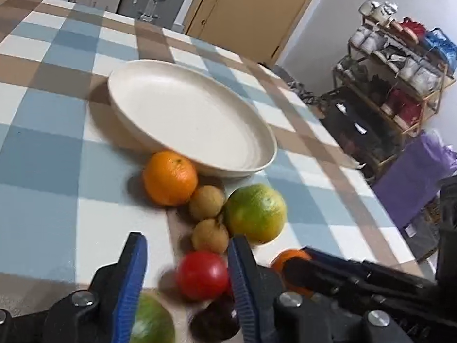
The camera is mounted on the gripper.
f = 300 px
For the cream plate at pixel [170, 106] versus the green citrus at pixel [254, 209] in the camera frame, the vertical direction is up.
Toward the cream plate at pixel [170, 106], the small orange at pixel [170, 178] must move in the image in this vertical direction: up.
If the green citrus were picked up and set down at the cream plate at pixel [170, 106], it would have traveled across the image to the left.
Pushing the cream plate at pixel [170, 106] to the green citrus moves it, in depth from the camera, closer
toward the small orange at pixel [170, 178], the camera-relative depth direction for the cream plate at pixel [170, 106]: closer
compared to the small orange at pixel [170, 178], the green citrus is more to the right in this shot.
